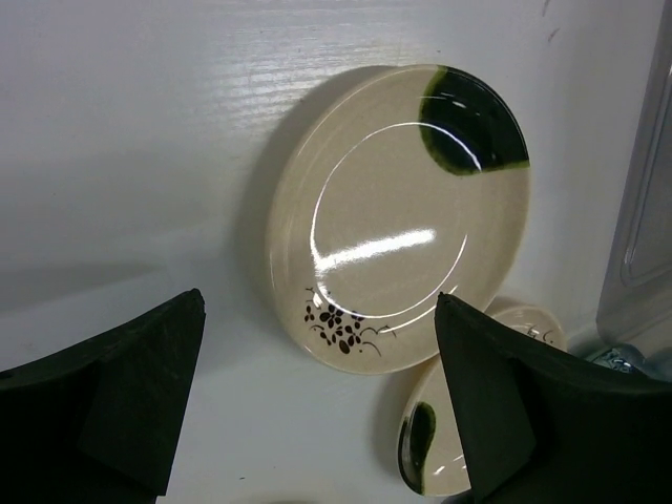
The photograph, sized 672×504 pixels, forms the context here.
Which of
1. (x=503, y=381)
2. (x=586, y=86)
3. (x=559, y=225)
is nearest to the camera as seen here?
(x=503, y=381)

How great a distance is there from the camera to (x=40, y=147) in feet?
0.431

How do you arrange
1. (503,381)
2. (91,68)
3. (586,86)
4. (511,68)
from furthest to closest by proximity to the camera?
(586,86), (511,68), (91,68), (503,381)

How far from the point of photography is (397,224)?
209 millimetres

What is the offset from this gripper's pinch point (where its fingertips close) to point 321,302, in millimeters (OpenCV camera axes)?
(-2, 6, 53)

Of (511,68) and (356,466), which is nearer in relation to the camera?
(511,68)

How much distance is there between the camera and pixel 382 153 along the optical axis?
19.1cm

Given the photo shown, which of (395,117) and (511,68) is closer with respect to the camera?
(395,117)

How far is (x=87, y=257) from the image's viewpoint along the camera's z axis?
0.148 meters

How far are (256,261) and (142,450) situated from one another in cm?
9.3

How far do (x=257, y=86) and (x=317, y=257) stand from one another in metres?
0.078

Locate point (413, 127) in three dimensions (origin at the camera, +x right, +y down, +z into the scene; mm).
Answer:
(34, -59, 192)

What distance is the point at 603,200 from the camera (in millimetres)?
287

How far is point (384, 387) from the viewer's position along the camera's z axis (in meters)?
0.246

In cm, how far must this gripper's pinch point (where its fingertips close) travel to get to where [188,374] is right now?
5.0

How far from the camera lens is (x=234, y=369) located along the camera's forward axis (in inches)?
7.59

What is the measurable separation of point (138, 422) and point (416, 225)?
15.7cm

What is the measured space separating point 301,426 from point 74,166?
167 mm

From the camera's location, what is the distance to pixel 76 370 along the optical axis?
79 millimetres

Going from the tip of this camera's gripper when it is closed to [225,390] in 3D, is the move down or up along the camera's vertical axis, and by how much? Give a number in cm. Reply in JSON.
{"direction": "down", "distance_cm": 4.7}

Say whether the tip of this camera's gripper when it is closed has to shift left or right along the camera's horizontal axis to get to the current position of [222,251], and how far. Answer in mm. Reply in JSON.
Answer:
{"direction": "left", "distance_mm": 42}

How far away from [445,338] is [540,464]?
62 millimetres

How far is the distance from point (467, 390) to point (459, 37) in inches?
6.29

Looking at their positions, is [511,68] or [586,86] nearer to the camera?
[511,68]

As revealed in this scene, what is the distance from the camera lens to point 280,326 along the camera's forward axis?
7.74 inches

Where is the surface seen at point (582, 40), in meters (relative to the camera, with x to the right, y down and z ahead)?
(0.135, -0.118, 0.227)

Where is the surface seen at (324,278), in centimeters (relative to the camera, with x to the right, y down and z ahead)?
(-0.7, 1.3, 19.9)
